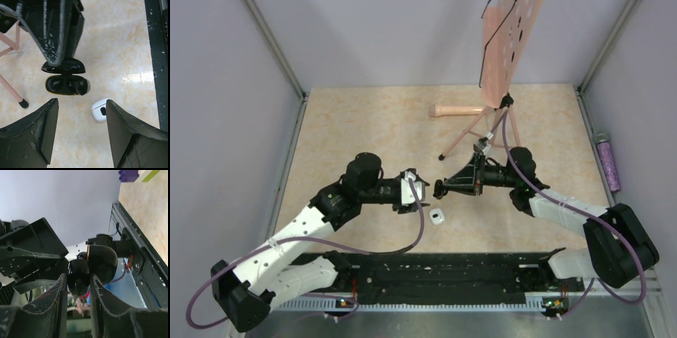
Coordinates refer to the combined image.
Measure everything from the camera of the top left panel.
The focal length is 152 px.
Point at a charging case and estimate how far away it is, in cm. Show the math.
Position in the image: (66, 85)
Edges: (62, 62), (69, 95)
Apparent size = √((69 - 62)² + (95 - 62)²) = 34 px
Real size ≈ 3.9 cm
Depth = focal length · real size / apparent size = 152 · 3.9 / 34 = 17.4 cm
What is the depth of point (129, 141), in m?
0.076
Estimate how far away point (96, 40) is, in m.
0.416
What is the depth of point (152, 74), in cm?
34.1
